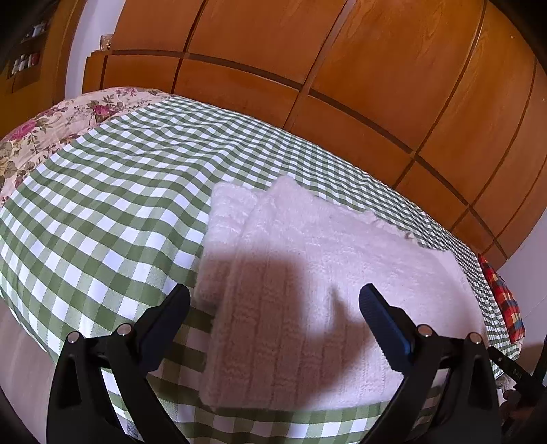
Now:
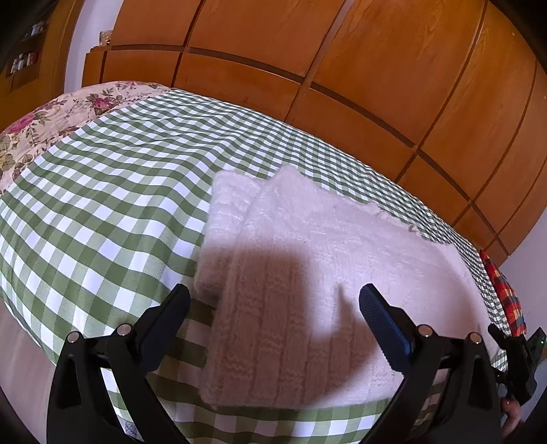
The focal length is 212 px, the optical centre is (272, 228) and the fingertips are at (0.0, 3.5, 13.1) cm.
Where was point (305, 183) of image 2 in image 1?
[302, 193]
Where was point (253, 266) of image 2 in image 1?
[250, 278]
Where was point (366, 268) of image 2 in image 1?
[359, 279]
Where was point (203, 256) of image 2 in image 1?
[202, 268]
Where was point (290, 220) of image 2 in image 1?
[286, 232]
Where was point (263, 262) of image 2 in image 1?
[259, 275]
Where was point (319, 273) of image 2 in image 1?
[313, 284]
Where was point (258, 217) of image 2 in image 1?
[255, 230]
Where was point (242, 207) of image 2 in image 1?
[240, 219]
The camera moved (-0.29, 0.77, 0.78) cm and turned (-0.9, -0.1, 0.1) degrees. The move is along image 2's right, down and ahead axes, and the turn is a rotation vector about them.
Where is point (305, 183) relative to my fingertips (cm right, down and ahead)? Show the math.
In image 1: (302, 193)
Lens distortion: small
Corrected for the turn = (302, 193) rotated by (0.9, 0.1, -0.1) degrees = (302, 190)
Parallax in y = 190 − 183 = 7 px, too small to triangulate
Depth ≈ 25.4 cm
Right of the camera ≈ 4.1 cm
Down from the camera ≈ -5.5 cm
Offset = (right, down, depth) − fingertips = (4.1, -5.5, 25.4) − (0.0, 3.5, 13.1) = (4.1, -9.0, 12.3) cm
Between the fingers? no
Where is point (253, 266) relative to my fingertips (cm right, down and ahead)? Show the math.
In image 1: (250, 278)
Lens distortion: small
Corrected for the turn = (250, 278) rotated by (0.9, 0.1, -0.1) degrees = (251, 275)
Parallax in y = 275 − 266 = 9 px, too small to triangulate
Depth ≈ 13.8 cm
Right of the camera = (x − centre x) × depth ÷ focal length = (253 − 272) × 13.8 ÷ 212 = -1.2 cm
Down from the camera = (y − centre y) × depth ÷ focal length = (266 − 228) × 13.8 ÷ 212 = 2.5 cm
Offset = (right, down, depth) − fingertips = (-1.2, 2.5, 13.8) − (0.0, 3.5, 13.1) = (-1.2, -1.0, 0.7) cm
Between the fingers? maybe
